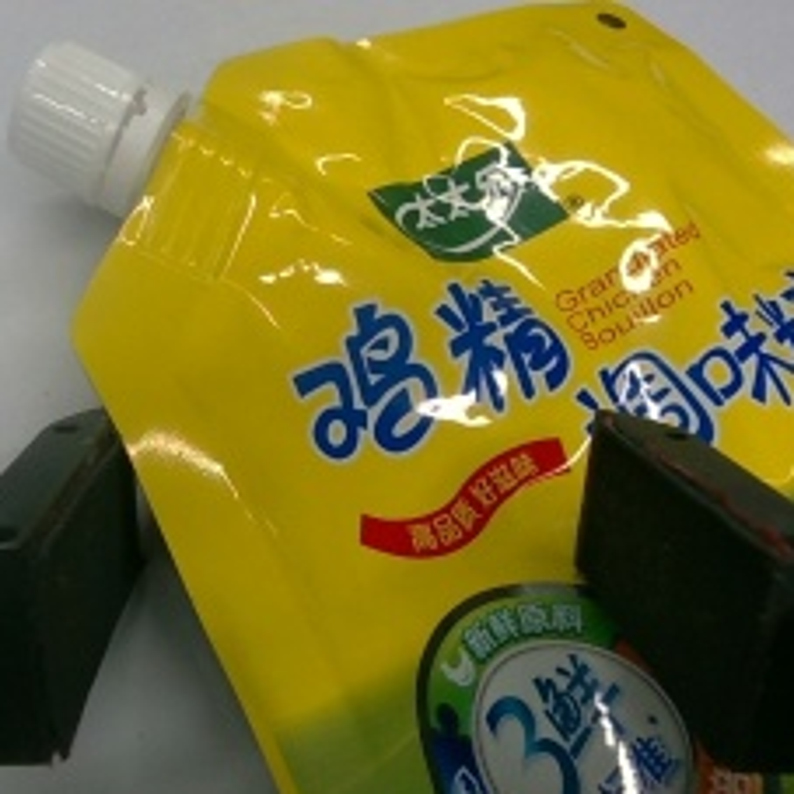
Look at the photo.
Question: If something were placed exactly halfway between the white screw cap at (78, 120) and the pouch, would it appear to the left of the white screw cap at (78, 120)?
Answer: no

Question: Taking max over x of the image's centre point and the pouch, which would be picked, the object or the centre?
Answer: the object

